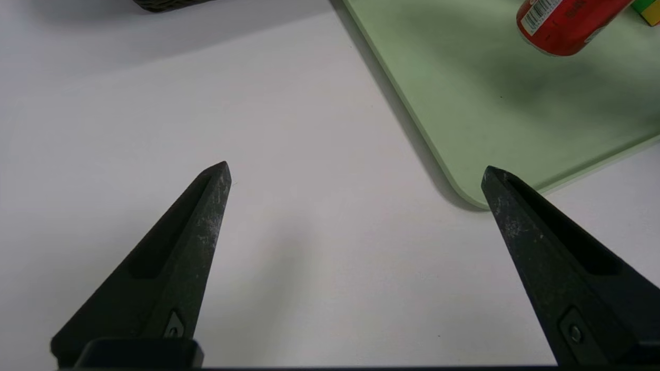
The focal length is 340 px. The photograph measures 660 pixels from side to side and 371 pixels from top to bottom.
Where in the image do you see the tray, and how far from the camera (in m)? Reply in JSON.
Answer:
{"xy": [494, 101], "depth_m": 0.288}

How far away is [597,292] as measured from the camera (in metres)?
0.070

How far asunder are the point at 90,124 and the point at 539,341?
13.91 inches

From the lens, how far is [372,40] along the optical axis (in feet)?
0.940

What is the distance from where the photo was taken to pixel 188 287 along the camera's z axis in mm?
83

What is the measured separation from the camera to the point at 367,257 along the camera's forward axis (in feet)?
0.763

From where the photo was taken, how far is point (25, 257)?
0.709ft

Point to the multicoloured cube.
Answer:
(652, 7)

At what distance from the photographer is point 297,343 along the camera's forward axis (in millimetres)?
209

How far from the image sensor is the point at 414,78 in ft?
0.951

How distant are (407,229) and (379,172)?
0.047 m

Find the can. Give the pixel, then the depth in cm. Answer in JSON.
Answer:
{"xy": [568, 19], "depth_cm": 24.3}

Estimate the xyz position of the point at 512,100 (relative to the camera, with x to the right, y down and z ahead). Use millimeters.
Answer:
(157, -73, 290)

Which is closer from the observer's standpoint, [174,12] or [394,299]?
[394,299]

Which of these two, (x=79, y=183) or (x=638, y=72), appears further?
(x=638, y=72)

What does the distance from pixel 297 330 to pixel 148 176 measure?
0.493 ft

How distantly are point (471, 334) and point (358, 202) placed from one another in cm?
11.4

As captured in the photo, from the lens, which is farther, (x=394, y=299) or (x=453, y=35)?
(x=453, y=35)

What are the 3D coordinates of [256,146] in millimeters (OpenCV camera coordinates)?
(-55, -30, 258)

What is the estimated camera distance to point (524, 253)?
96 mm
